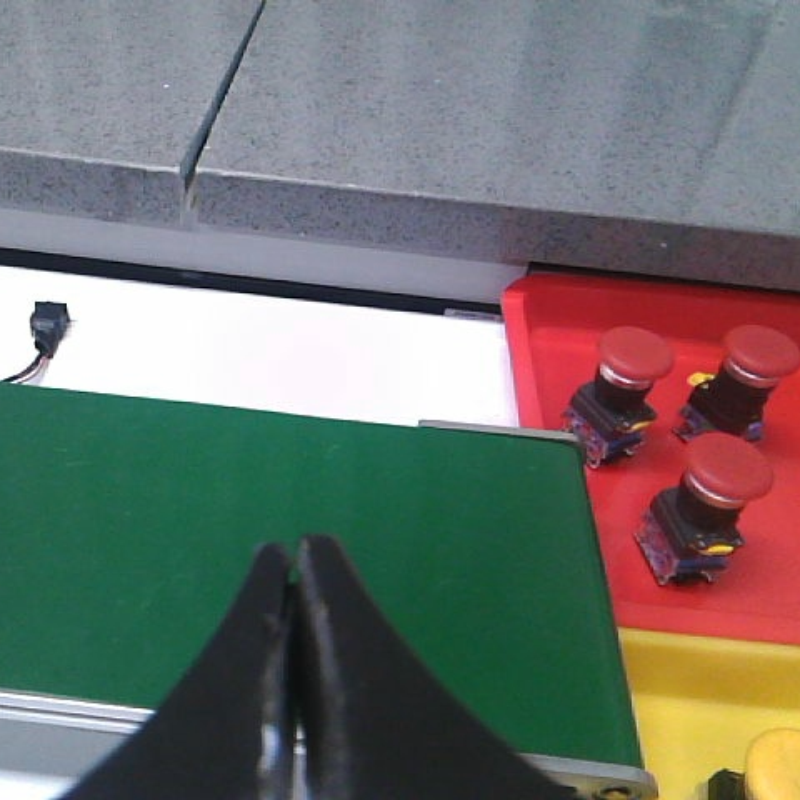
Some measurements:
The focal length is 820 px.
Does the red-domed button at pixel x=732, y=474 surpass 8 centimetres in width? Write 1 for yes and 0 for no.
0
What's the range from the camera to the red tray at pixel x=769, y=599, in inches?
around 16.1 inches
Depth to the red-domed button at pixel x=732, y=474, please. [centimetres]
around 36.6 centimetres
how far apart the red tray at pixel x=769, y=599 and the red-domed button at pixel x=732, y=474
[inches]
around 3.5 inches
